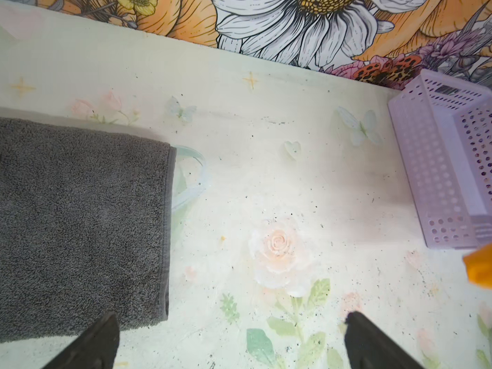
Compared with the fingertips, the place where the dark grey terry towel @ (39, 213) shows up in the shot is higher.
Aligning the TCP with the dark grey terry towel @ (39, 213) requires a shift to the left.
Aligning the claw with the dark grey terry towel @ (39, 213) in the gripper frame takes 19.6 cm left and 3.4 cm down.
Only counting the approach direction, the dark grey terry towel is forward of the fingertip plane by 14.6 cm.
